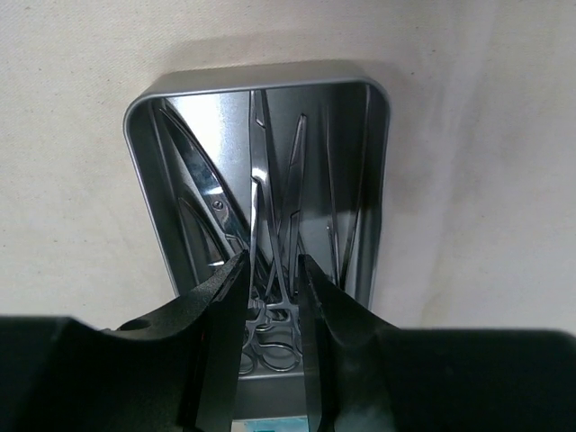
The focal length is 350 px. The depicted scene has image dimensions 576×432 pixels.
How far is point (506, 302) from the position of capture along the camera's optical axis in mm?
208

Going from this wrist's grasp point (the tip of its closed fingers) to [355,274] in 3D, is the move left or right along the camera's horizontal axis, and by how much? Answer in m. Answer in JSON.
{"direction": "right", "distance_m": 0.042}

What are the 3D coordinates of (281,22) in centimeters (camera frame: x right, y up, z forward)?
(-0.2, 6.8, 12.1)

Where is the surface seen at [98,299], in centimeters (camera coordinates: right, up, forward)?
(-10.3, -4.4, 19.2)

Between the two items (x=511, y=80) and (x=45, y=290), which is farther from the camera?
(x=45, y=290)

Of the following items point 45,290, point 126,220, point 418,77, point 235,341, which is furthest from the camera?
point 45,290

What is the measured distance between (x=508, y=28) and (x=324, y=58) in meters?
0.07

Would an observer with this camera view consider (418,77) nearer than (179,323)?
No

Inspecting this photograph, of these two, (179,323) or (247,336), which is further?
(247,336)

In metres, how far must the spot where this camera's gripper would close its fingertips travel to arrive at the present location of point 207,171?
0.05

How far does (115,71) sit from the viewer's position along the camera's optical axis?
127 mm

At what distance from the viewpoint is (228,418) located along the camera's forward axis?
0.335 feet

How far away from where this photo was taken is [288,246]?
0.570 ft

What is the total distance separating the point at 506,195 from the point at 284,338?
142 millimetres

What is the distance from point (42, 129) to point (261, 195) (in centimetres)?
9.1

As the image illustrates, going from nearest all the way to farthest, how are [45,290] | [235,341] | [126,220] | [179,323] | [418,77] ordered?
[179,323]
[235,341]
[418,77]
[126,220]
[45,290]

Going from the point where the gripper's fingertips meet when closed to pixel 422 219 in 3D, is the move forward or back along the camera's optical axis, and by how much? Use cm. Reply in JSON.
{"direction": "forward", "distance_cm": 2.1}

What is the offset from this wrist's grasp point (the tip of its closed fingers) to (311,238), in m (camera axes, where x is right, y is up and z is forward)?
(0.018, 0.008, 0.024)

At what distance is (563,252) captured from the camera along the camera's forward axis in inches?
7.39

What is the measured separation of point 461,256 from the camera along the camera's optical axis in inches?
7.30

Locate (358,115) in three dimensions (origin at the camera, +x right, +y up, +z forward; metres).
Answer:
(0.029, 0.041, 0.140)

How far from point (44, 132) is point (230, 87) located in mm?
82

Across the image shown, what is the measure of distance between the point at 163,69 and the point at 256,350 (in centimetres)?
16.5

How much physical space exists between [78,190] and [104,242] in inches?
1.16

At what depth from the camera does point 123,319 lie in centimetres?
20.1

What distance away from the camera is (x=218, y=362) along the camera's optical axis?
0.09m

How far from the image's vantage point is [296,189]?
0.16 meters
